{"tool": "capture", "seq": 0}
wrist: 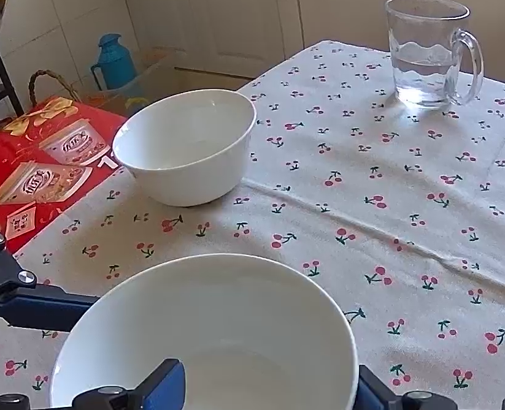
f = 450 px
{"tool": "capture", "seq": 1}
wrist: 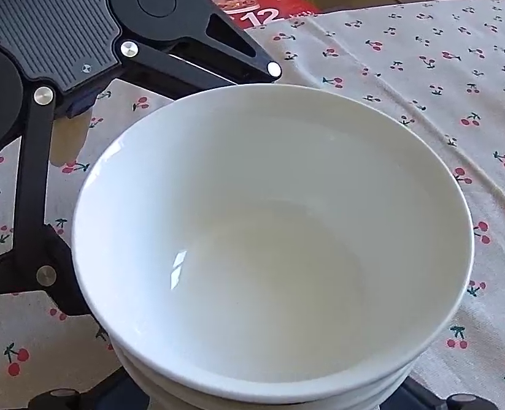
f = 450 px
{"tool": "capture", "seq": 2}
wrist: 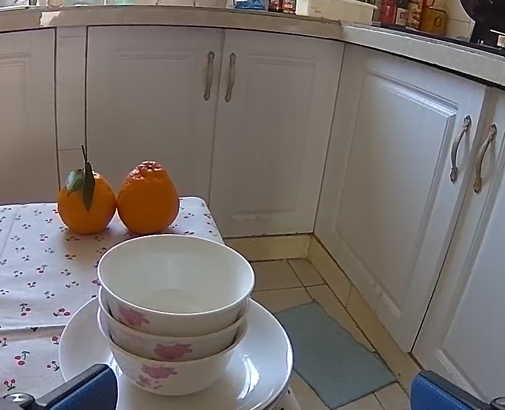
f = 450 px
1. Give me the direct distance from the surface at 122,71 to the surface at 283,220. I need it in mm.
731 mm.
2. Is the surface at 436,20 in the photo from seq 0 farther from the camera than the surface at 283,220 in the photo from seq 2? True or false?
False.
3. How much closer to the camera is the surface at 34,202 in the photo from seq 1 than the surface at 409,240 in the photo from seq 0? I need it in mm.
145 mm.
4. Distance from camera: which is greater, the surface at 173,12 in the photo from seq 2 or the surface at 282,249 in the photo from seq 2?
The surface at 282,249 in the photo from seq 2.
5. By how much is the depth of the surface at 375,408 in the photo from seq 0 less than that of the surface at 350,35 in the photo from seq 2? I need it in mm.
1127 mm.
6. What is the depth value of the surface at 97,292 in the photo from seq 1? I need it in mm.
99 mm.
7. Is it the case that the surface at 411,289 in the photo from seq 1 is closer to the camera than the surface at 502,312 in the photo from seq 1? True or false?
True.
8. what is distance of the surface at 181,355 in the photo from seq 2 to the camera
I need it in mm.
280 mm.
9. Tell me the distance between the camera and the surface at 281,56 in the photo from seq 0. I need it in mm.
1489 mm.
